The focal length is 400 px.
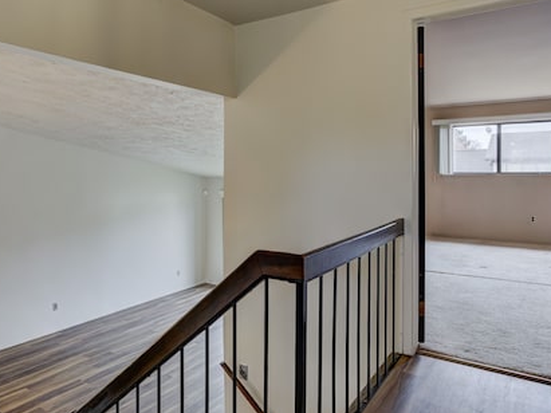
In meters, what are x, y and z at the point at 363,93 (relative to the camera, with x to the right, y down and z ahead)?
(0.59, -0.76, 2.67)

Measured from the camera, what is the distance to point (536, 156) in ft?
23.0

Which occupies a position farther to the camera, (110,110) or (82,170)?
(82,170)

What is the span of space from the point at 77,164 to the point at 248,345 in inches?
197

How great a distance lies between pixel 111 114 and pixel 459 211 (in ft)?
20.4

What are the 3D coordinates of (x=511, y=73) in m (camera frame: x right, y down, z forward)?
(2.83, -1.62, 4.88)

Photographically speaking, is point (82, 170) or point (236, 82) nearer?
point (236, 82)

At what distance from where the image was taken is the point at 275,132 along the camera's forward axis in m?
3.06

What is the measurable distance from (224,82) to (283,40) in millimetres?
559

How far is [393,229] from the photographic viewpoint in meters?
2.36

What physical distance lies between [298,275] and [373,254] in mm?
1367

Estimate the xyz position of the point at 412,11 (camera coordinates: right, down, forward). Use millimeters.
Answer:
(847, -1217, 2465)

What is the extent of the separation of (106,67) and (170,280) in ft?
23.4

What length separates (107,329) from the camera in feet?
22.8

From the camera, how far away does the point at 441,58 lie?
169 inches

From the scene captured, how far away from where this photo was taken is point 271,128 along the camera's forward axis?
3075mm

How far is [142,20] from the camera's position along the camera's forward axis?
8.02ft

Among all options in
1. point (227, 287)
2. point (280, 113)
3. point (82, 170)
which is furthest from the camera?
point (82, 170)

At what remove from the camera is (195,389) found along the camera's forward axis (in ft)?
17.8

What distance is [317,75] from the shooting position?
2.85 meters

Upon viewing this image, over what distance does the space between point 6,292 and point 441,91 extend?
23.5ft

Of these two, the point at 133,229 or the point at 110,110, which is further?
the point at 133,229

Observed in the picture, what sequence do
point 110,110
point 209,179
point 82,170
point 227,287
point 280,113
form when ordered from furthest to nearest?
point 209,179 > point 82,170 > point 110,110 > point 280,113 > point 227,287
